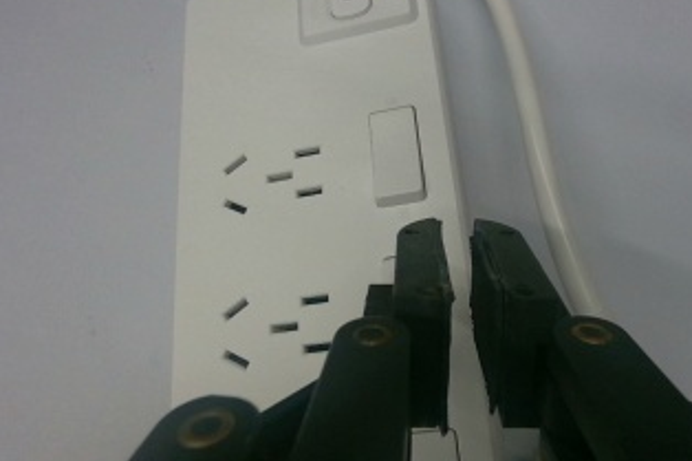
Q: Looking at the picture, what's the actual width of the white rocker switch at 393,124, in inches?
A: about 0.5 inches
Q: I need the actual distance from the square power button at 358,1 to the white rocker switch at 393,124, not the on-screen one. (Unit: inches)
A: about 1.8 inches
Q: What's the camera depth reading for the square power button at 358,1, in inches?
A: about 6.0 inches
